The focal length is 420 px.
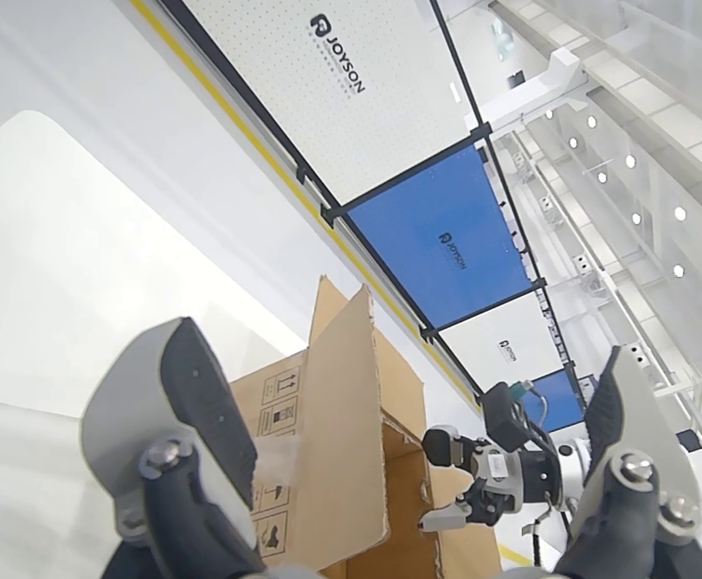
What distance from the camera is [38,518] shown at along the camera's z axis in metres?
0.327

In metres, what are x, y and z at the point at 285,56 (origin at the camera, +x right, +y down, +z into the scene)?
(-0.328, -1.174, 2.236)

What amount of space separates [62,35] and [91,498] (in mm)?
1696

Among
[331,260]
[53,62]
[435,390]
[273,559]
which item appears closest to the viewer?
[273,559]

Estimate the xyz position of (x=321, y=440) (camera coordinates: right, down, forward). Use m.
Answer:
(-0.025, 0.129, 0.350)

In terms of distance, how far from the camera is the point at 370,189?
107.45 inches

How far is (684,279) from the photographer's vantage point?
6.772 m

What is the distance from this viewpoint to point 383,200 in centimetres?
277.9

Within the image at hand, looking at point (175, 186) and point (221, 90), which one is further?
point (221, 90)

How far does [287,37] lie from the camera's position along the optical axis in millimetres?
2176

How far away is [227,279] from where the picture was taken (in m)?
0.666

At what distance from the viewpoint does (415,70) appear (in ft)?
7.408

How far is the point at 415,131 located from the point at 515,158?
20.690ft

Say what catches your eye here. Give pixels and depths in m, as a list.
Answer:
- box [354, 428]: 0.315 m

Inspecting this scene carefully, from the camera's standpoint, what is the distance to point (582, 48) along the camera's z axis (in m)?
7.201

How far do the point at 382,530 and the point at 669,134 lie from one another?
8064 millimetres

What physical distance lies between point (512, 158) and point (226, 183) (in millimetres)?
7236

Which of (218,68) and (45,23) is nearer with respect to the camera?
(45,23)
